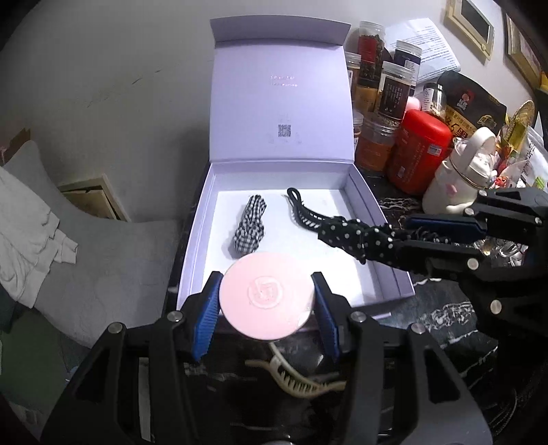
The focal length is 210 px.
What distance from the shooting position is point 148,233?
2.077ft

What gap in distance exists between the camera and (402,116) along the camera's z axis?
293 millimetres

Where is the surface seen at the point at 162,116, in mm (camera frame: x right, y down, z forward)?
(-274, -268, 451)

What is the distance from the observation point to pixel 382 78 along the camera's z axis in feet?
0.890

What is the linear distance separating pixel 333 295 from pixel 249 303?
0.041 meters

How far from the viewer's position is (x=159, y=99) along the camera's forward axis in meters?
0.415

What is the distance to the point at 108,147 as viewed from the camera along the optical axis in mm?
492

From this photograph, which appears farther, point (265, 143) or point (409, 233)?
point (265, 143)

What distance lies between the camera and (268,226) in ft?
0.948

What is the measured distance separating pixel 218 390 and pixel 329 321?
0.529ft

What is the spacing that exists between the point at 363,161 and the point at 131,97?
22.93 inches

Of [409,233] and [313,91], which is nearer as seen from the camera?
[409,233]

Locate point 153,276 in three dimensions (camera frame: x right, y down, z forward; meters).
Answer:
(-0.328, 0.165, 0.530)

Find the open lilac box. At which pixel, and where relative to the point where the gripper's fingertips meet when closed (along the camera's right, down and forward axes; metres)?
(366, 202), offset (0.138, -0.058, 0.138)

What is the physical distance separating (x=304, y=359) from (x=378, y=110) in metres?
0.401

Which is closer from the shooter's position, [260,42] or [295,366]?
[295,366]

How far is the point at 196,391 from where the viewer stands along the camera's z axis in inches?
5.79

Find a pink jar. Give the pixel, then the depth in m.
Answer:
[266,300], 0.098 m

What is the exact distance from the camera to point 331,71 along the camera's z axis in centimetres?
27.2
